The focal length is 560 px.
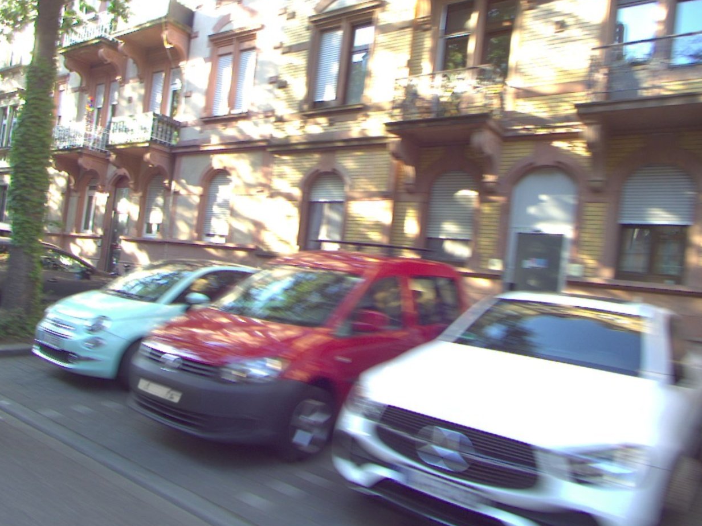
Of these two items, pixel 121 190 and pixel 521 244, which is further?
pixel 121 190

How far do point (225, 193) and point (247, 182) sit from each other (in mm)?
1163

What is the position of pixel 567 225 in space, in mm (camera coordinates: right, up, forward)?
(4084, 684, 10883)

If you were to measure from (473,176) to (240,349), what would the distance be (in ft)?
28.4

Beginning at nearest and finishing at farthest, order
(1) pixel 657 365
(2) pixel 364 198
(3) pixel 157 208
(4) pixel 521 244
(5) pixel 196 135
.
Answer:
(1) pixel 657 365
(4) pixel 521 244
(2) pixel 364 198
(5) pixel 196 135
(3) pixel 157 208

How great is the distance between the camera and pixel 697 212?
9618mm

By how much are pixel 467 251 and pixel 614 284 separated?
299 centimetres

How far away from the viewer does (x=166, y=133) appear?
679 inches

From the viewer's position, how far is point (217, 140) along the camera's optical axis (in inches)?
640

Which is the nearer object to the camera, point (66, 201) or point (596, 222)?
point (596, 222)

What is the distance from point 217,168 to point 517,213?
8.82 metres

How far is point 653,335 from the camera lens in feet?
13.6

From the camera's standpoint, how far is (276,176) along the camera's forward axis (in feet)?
48.6

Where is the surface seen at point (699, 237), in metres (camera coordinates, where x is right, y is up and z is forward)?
(5.70, 0.39, 9.51)

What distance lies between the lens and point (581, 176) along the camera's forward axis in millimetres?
10659

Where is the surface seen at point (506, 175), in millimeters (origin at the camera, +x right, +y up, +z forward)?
(3095, 1690, 11435)

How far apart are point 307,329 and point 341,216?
9.38 meters

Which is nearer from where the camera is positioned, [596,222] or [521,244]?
[596,222]

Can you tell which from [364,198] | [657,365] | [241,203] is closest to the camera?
[657,365]

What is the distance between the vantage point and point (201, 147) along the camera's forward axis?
16463 mm

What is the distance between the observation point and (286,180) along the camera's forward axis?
575 inches

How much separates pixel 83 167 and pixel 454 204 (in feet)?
44.1

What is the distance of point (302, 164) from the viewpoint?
47.1 ft
